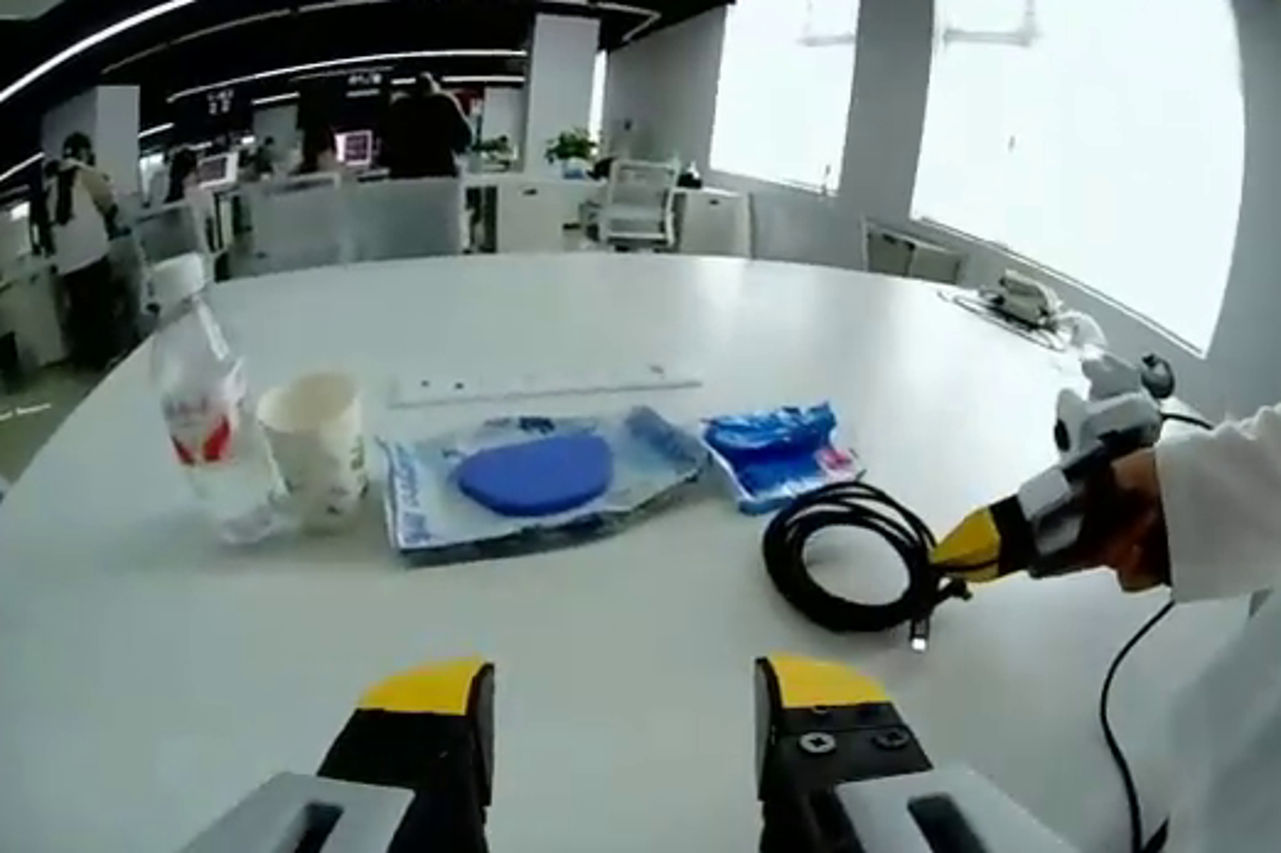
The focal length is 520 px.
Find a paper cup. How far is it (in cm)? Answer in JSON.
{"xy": [328, 397], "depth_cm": 29.0}
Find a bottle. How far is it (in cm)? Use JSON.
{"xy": [220, 446], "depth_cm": 22.3}
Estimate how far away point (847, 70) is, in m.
2.461
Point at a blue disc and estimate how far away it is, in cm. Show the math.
Location: (529, 478)
Opposite edges: (466, 492), (611, 462)
Size in pixels = √((611 − 466)² + (492 − 462)²) = 148 px
Actual size ≈ 10.0 cm
Depth = focal length × actual size / size in pixels = 520 × 10.0 / 148 = 35.1 cm
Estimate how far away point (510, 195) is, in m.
2.807
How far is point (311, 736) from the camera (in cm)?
17.1
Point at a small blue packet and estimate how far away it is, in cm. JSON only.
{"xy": [775, 453], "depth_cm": 38.2}
